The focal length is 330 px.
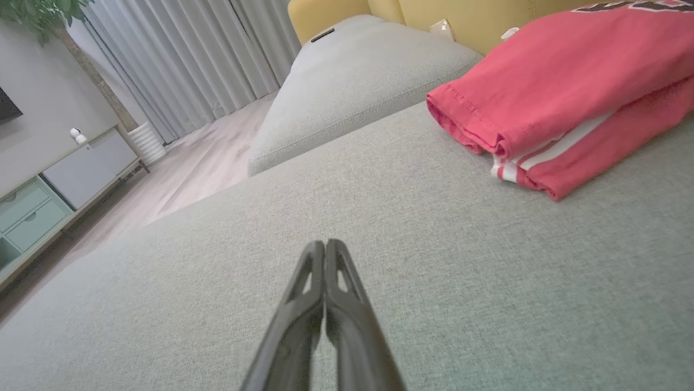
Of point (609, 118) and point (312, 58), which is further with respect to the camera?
point (312, 58)

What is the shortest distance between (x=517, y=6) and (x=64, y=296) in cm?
81.2

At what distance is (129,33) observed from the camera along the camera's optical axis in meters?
3.48

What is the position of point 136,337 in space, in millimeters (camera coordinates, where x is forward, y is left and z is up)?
(257, 180, -121)

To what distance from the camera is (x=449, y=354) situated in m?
0.16

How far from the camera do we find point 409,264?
21.1 centimetres

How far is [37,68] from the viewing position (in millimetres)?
2649

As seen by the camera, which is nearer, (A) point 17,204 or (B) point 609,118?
(B) point 609,118

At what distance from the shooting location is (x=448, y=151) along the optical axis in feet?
0.98

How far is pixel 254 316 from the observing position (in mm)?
224

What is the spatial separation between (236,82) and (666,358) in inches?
162.30

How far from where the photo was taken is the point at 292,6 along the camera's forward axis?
2754 mm

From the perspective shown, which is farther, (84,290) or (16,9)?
(16,9)

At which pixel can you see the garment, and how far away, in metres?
(575, 84), 0.235 metres

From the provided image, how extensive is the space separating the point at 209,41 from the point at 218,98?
1.978 ft

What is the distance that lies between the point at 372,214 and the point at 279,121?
23.19 inches

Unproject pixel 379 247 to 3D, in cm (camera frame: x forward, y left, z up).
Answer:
(23.1, -2.3, -3.6)

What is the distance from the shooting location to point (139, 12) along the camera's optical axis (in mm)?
3398
